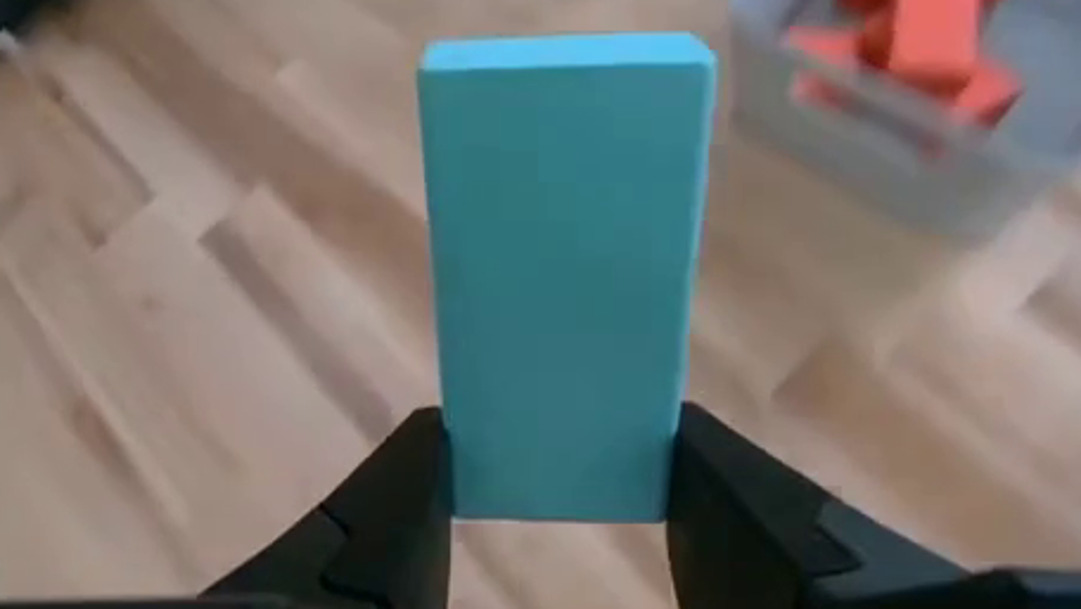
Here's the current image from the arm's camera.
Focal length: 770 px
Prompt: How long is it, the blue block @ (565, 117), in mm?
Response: 60 mm

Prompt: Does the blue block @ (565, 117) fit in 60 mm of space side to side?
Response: yes

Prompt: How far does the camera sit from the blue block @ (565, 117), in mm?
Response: 80 mm

